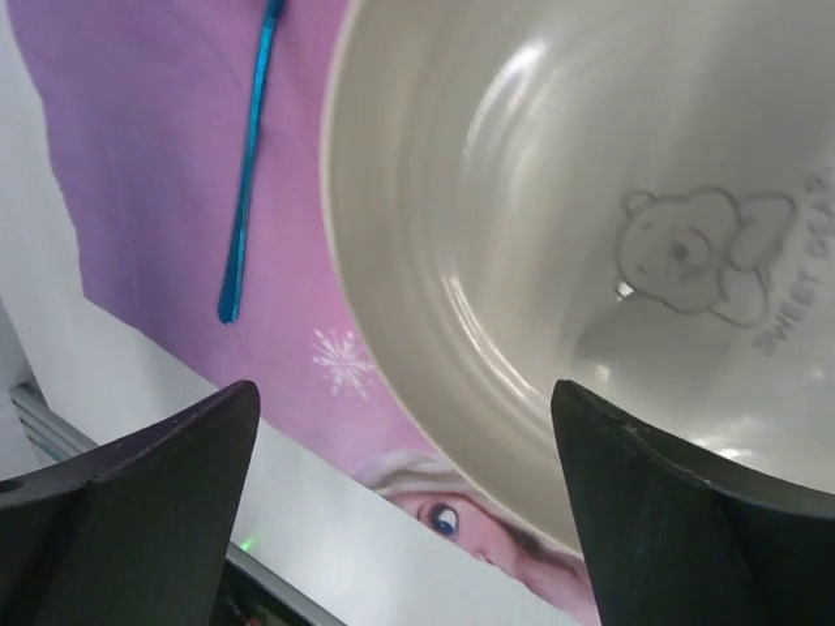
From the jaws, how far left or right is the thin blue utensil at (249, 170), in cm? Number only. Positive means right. -5.8
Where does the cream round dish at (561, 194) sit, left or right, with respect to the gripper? right
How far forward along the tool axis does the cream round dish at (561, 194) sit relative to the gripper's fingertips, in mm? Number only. 29
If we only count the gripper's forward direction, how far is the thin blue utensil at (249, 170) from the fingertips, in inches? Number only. 3.2
